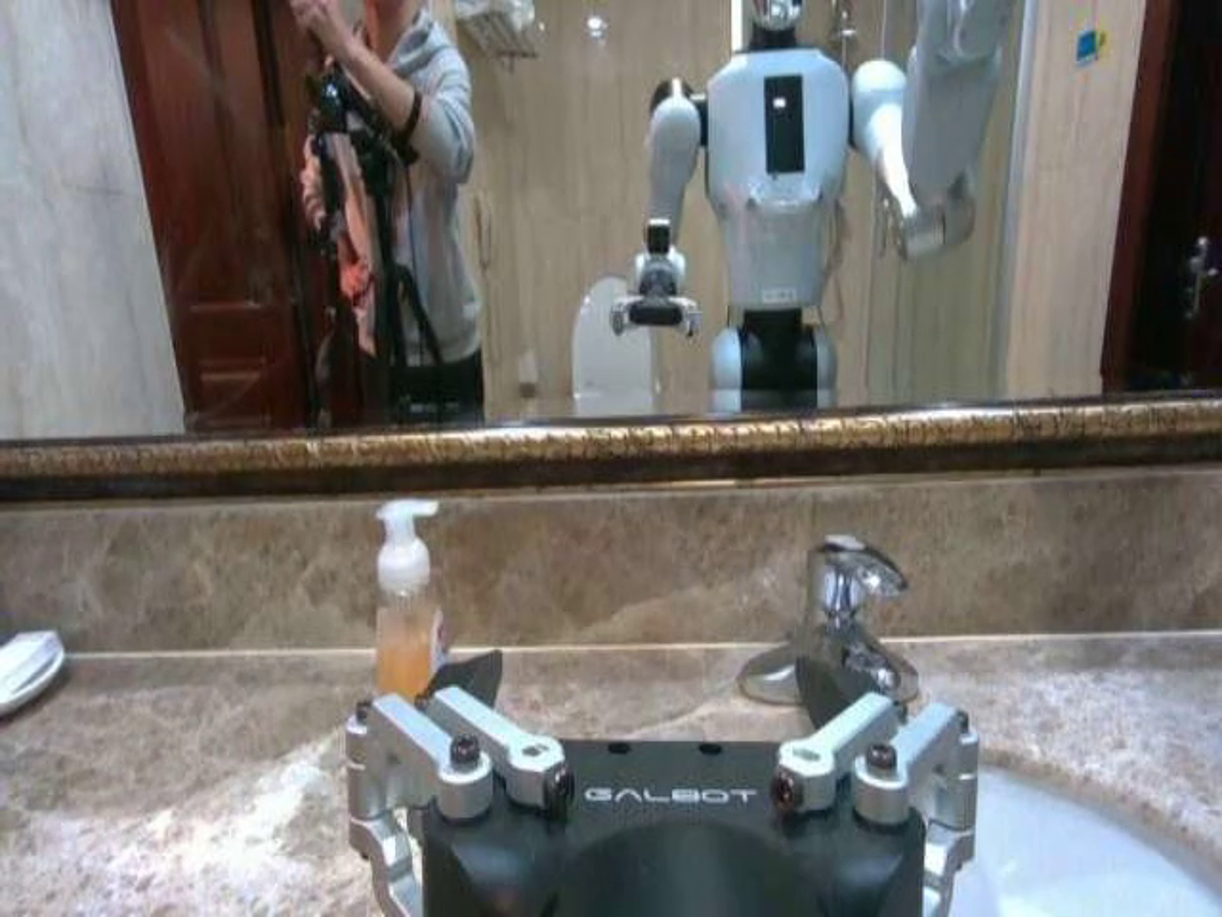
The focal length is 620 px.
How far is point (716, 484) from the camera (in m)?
0.507
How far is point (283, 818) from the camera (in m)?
0.396
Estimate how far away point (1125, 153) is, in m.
1.369
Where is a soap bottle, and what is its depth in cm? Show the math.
Pixel: (405, 595)
Opposite edges: (380, 600), (434, 600)
Size in the image = 434 − 380 = 54 px
True size ≈ 3.7 cm
Distance from the camera = focal length × true size / size in the image = 620 × 3.7 / 54 = 42.5 cm
